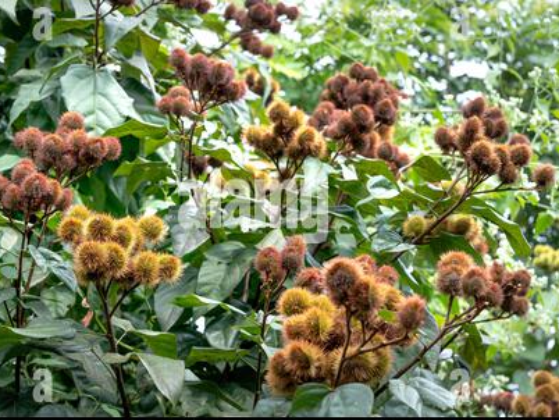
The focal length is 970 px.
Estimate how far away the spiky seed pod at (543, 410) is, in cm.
136.1
